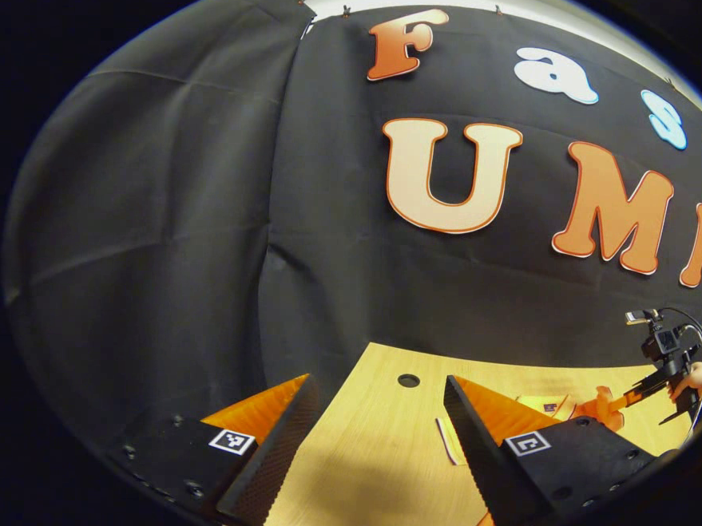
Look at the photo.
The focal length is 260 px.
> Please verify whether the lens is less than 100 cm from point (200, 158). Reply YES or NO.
YES
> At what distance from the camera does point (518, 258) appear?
51.9 cm
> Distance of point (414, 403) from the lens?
49.6 cm
